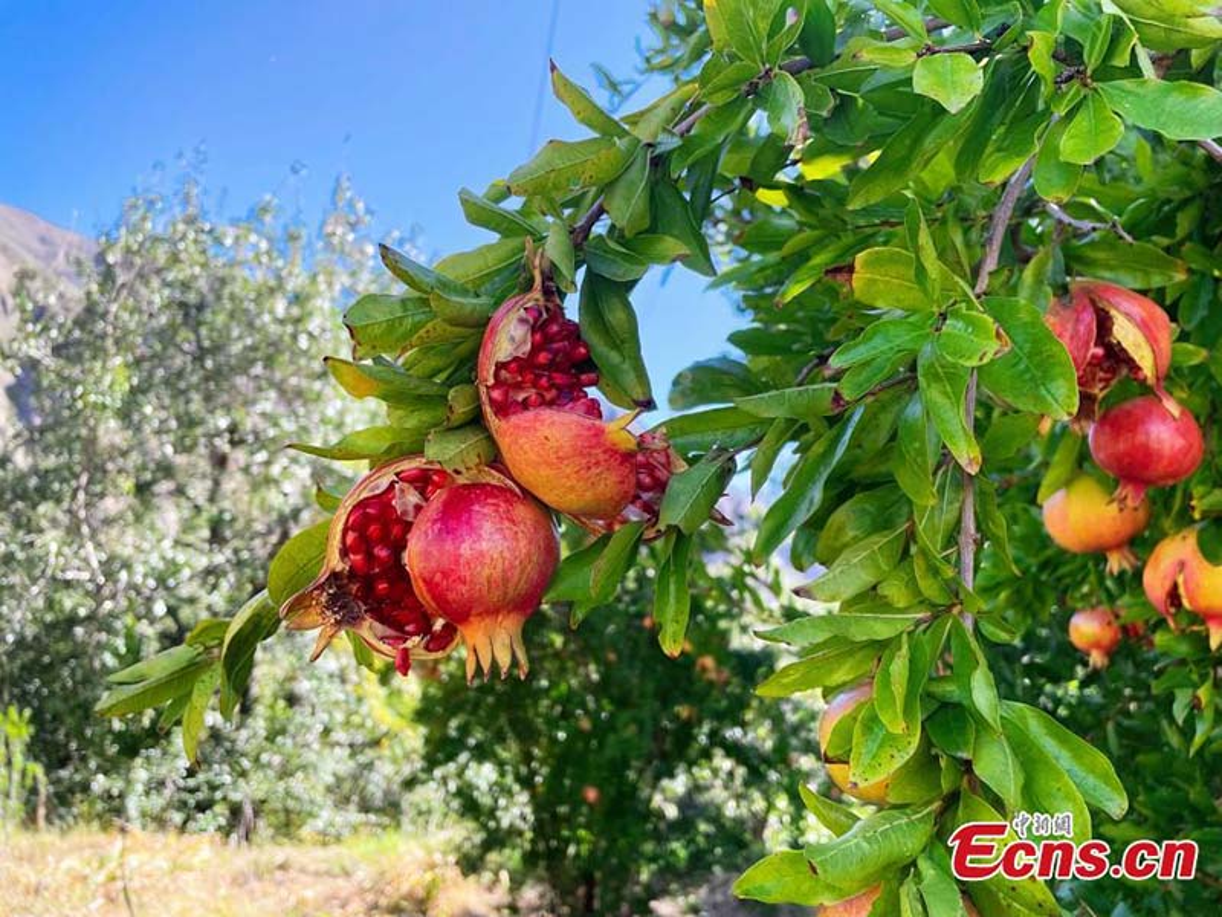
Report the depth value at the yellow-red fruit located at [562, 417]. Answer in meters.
0.740 m
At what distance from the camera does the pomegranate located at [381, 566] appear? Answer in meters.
0.778 m
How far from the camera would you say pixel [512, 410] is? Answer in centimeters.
74.9 cm
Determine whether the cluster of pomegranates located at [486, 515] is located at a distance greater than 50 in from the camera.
no
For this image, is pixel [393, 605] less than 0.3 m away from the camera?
no
